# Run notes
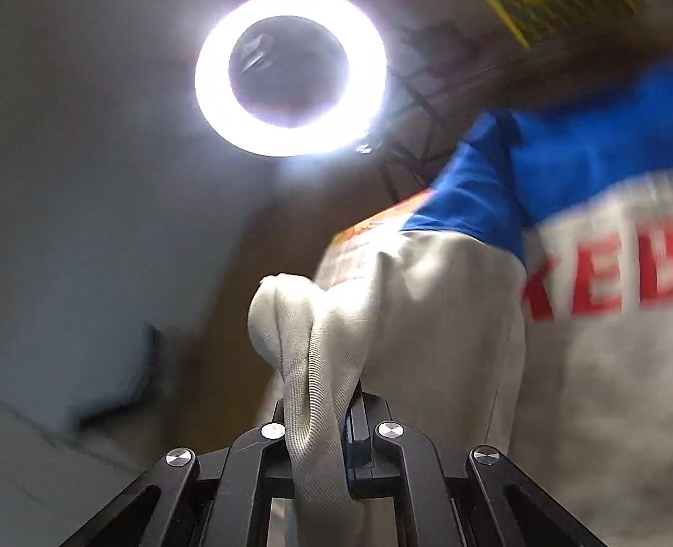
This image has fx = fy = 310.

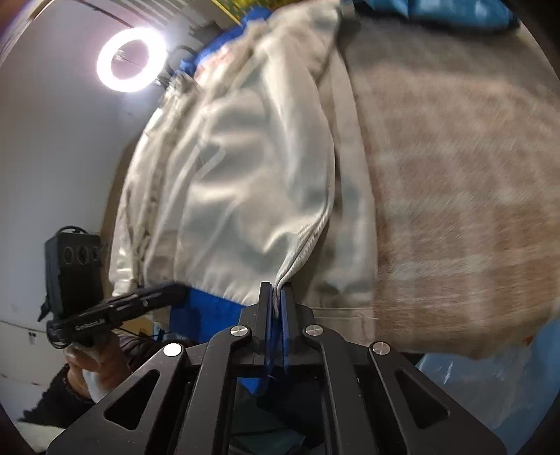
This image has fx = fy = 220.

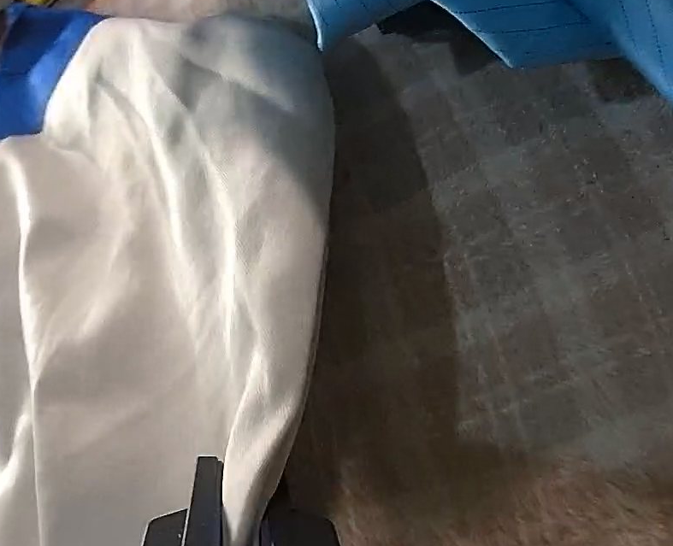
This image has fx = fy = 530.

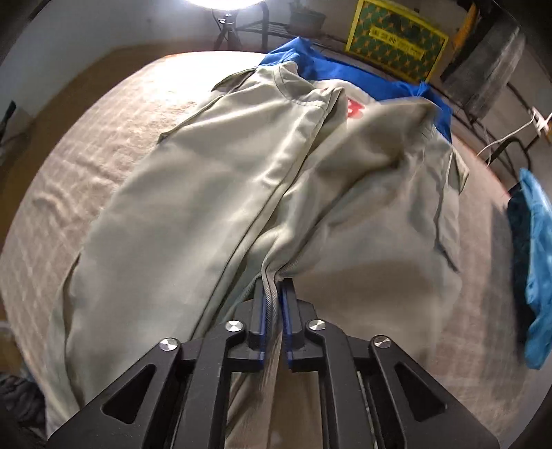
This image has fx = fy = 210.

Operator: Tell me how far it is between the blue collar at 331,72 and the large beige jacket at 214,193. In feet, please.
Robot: 0.8 ft.
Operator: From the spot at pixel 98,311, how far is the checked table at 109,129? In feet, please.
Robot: 0.8 ft.
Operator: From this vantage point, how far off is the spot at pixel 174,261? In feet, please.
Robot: 0.4 ft.
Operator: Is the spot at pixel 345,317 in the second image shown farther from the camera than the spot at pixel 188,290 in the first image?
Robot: No.
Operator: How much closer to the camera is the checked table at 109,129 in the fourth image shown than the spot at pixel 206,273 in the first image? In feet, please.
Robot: 7.0 ft.
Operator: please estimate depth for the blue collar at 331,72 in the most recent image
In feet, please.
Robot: 0.8 ft.
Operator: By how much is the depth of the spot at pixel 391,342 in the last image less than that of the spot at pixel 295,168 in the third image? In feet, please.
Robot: 0.3 ft.
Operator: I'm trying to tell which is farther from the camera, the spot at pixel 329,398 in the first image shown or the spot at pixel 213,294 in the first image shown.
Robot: The spot at pixel 213,294 in the first image shown.
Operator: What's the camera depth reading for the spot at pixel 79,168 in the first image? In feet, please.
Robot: 4.9 ft.
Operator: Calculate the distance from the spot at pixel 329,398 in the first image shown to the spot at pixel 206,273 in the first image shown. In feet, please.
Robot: 8.1 ft.
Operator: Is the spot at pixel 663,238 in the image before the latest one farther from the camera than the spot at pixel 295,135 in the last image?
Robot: No.
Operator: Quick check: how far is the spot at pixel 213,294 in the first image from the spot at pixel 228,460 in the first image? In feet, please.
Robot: 8.2 ft.
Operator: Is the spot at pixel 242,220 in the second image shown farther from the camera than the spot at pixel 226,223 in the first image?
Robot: No.
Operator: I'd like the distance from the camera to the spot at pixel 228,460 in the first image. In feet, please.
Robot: 0.2 ft.
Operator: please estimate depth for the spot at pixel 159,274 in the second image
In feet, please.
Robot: 0.8 ft.
